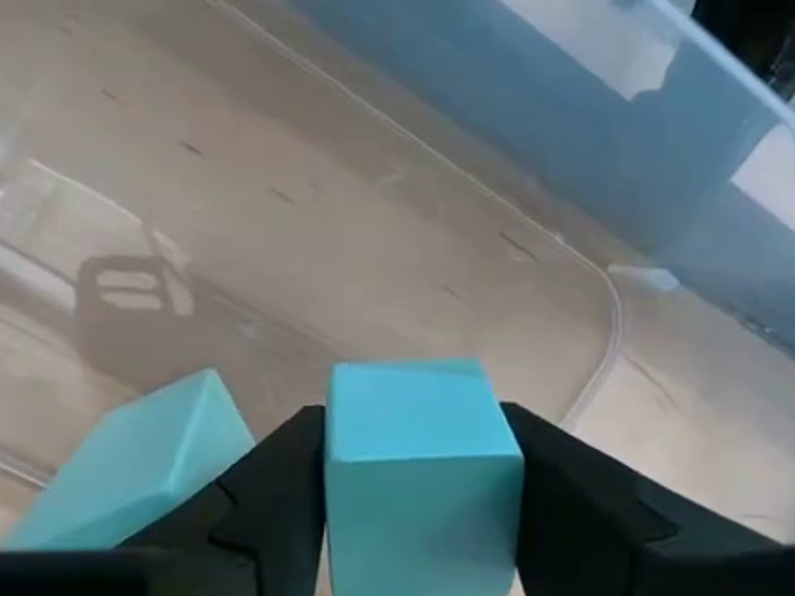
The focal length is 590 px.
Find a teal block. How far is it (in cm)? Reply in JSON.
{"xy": [422, 462], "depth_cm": 8.4}
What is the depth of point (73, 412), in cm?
14.5
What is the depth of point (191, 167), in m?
0.14
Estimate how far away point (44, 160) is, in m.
0.13
